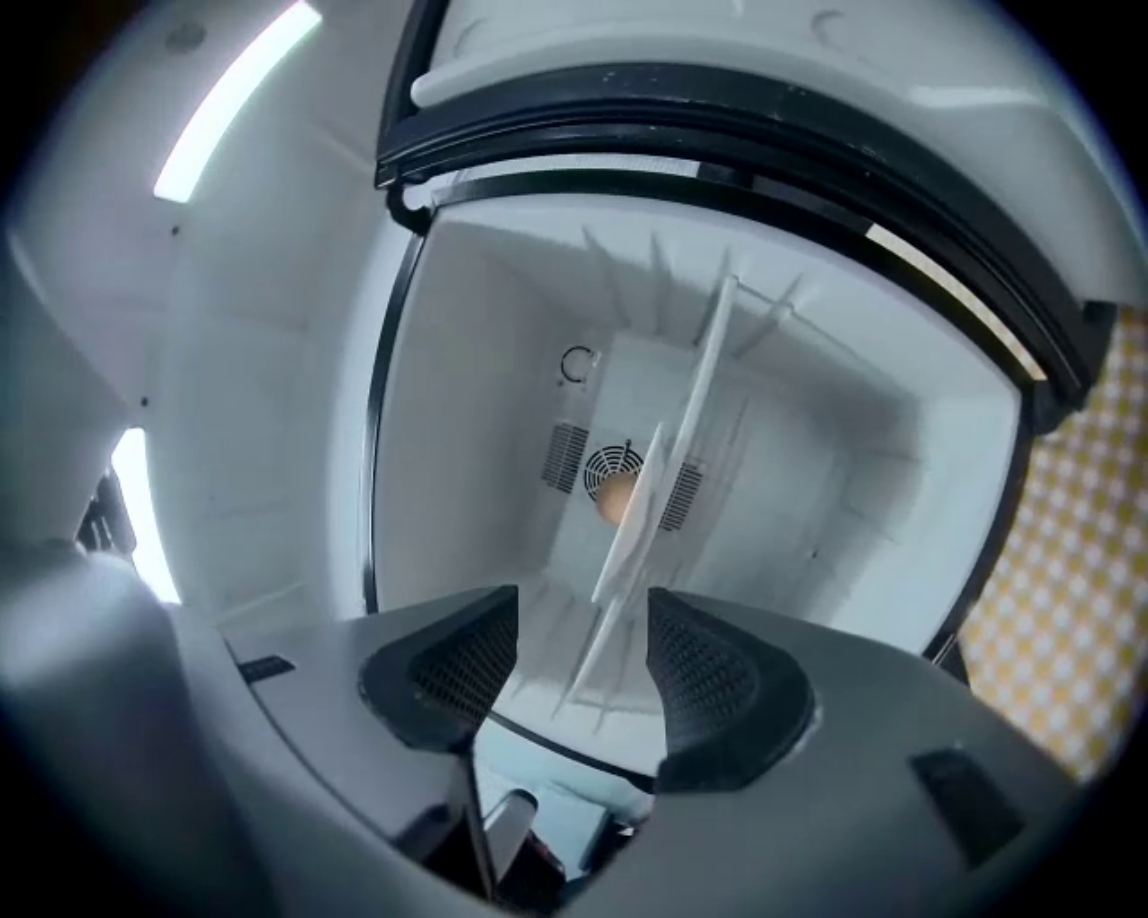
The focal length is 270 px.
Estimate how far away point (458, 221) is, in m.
0.14
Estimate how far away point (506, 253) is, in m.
0.18
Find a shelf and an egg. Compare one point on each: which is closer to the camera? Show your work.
Shelf: pixel (707, 368), depth: about 14.7 cm
Egg: pixel (617, 493), depth: about 19.7 cm
Compare the depths: 14.7 < 19.7
Closer to the camera: shelf
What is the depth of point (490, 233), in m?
0.15
